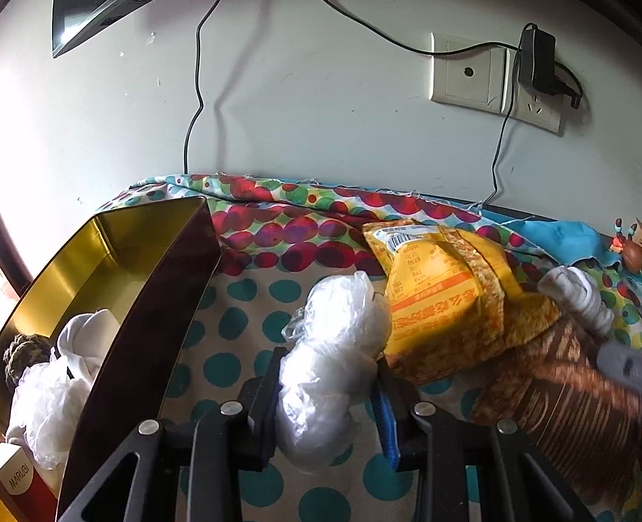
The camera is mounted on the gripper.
depth reading for the crumpled white plastic bag at pixel (332,353) (mm) = 88
depth reading for the open gold tin at pixel (117,247) (mm) = 247
depth reading for the yellow snack bag at pixel (441,298) (mm) = 133
depth reading for the point at (253,463) (mm) = 59
